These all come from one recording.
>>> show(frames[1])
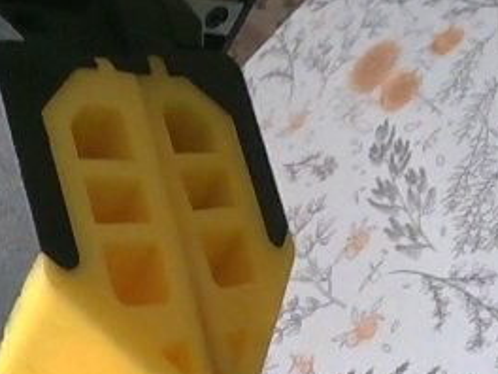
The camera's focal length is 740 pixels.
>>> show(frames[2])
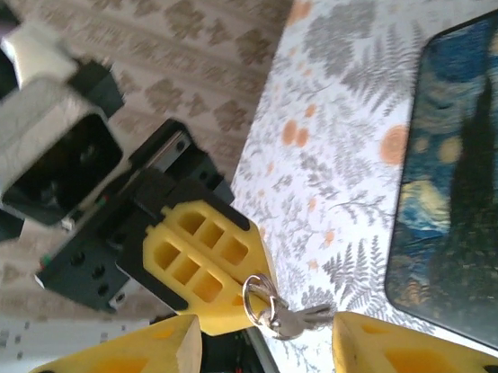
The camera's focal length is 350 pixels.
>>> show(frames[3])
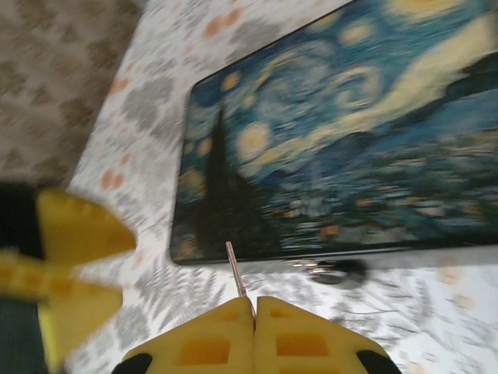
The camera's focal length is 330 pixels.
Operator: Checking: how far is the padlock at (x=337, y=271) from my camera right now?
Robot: 22.0 centimetres.
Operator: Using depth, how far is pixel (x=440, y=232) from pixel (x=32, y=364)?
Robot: 19.2 centimetres.
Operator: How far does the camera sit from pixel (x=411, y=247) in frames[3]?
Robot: 16.0 centimetres.
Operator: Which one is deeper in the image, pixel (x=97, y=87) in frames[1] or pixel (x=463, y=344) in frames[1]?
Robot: Pixel (x=463, y=344) in frames[1].
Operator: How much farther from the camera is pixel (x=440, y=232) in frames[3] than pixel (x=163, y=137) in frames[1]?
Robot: 3.0 centimetres.
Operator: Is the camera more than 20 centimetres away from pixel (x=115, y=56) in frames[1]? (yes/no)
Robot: No.
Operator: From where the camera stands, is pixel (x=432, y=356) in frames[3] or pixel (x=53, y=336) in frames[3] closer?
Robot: Pixel (x=53, y=336) in frames[3].
